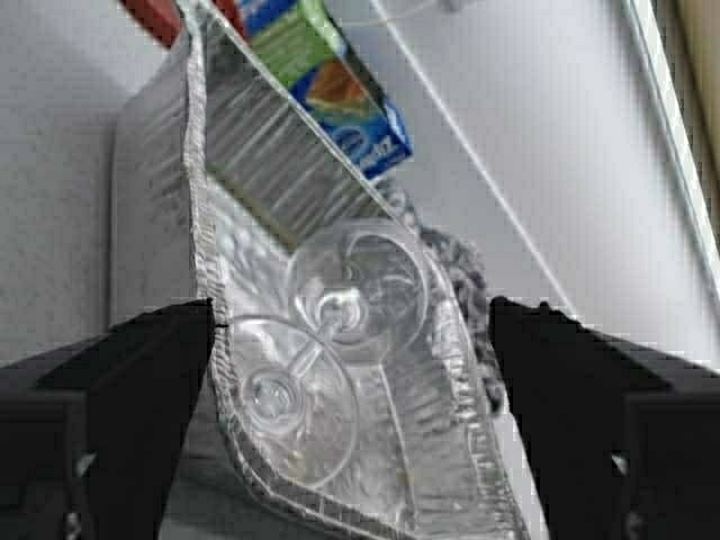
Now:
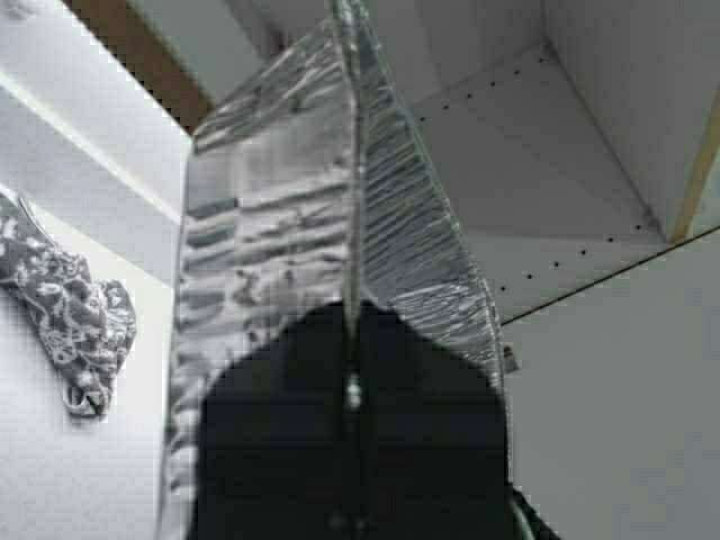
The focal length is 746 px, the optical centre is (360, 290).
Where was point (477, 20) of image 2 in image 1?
out of view
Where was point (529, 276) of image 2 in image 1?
out of view
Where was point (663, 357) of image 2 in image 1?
out of view
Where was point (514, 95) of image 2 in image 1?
out of view
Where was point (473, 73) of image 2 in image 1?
out of view
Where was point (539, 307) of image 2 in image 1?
out of view
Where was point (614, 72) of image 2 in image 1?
out of view
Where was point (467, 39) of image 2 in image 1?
out of view
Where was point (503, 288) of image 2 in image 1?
out of view
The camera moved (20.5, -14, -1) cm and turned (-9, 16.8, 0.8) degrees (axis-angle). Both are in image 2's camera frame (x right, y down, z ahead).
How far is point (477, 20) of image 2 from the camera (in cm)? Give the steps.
In image 1: out of view, so can't triangulate
Estimated depth ~ 82.5 cm
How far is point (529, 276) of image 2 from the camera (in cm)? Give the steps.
In image 1: out of view, so can't triangulate
Estimated depth ~ 82.4 cm
